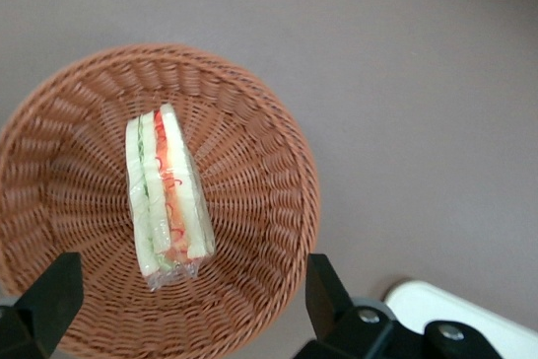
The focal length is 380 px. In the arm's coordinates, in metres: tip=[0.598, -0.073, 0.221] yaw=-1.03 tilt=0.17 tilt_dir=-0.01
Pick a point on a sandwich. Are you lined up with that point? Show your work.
Sandwich: at (167, 189)
Going straight down, the gripper lands at: (193, 204)
Offset right in the image ≈ -0.020 m
Offset up in the image ≈ 0.010 m
Image right, in the arm's axes = (cos(yaw), sin(yaw)) = (cos(-1.03), sin(-1.03)) = (0.515, -0.857)
Image up, in the arm's axes = (-sin(yaw), cos(yaw)) = (0.857, 0.515)
Move = offset right × image right + offset up × image up = -0.020 × (0.515, -0.857) + 0.010 × (0.857, 0.515) = (-0.002, 0.022) m
New position = tip + move = (0.598, -0.073) + (-0.002, 0.022) = (0.596, -0.051) m
Distance to move = √((-0.002)² + 0.022²) = 0.022 m
Lined up (within 0.02 m)? 0.022 ≥ 0.02, so no
